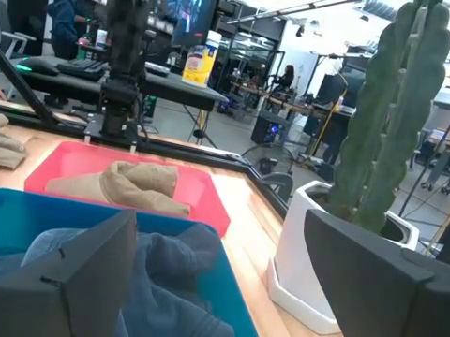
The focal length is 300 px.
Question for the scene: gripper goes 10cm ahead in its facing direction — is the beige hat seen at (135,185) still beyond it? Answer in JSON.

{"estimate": true}

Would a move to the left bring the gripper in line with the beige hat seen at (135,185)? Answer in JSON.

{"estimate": true}

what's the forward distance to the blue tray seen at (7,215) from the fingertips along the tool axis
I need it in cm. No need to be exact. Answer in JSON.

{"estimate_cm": 19}

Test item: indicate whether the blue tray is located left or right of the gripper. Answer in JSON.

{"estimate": "left"}

